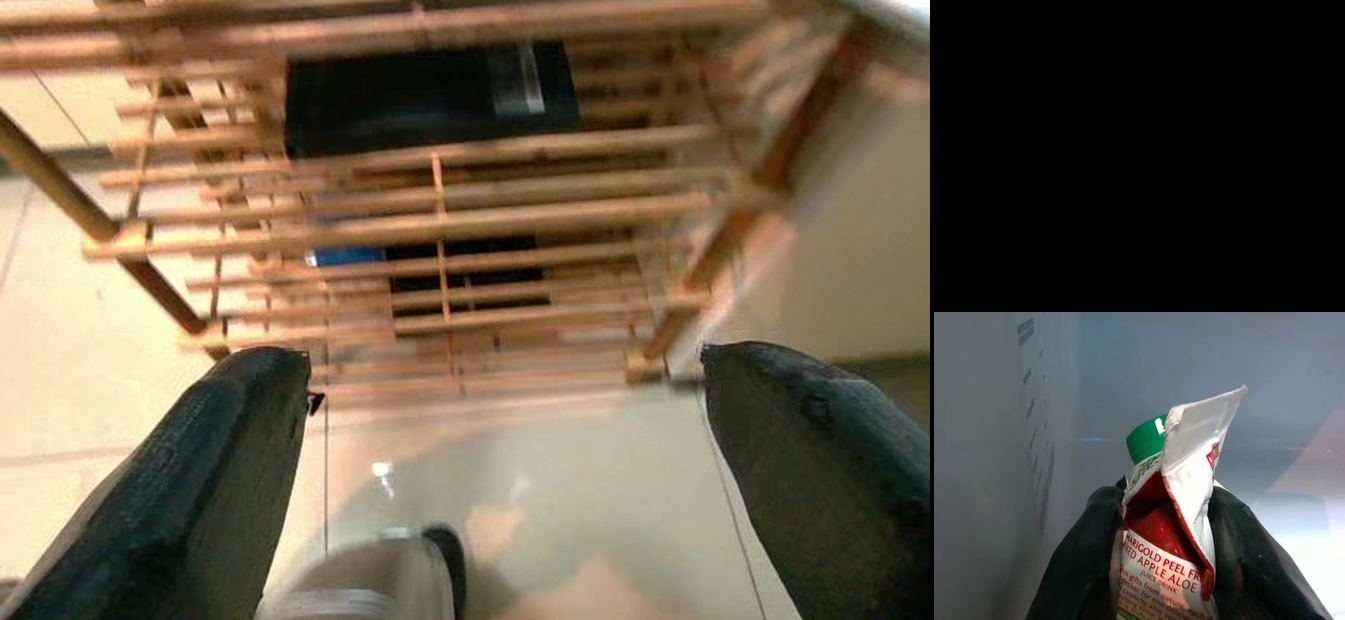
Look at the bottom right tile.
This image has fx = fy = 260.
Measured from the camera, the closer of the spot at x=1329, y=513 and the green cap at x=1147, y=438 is the green cap at x=1147, y=438.
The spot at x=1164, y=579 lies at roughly seven centimetres from the camera.
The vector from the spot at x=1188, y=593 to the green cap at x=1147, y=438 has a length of five centimetres.
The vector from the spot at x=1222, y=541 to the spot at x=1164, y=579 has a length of two centimetres.
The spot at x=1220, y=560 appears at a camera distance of seven centimetres.
